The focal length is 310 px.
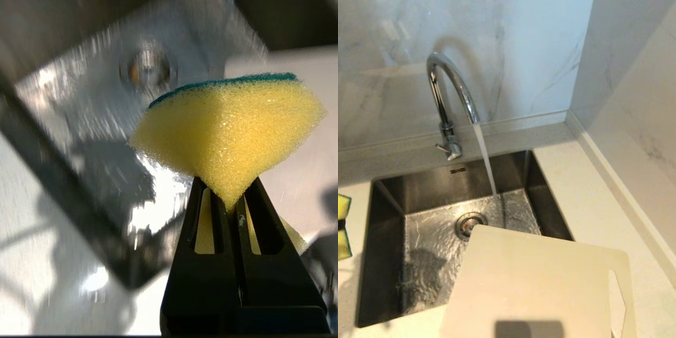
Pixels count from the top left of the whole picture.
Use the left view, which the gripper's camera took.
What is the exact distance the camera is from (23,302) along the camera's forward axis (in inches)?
14.74

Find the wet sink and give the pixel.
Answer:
(95, 108)

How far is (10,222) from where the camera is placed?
1.250 feet

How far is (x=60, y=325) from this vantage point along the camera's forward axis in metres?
0.369

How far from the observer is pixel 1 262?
1.241 feet

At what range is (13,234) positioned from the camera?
0.381 meters

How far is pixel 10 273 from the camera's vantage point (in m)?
0.378

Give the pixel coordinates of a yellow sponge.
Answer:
[228, 136]

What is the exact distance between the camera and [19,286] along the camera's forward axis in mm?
377

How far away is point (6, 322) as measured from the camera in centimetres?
36.9
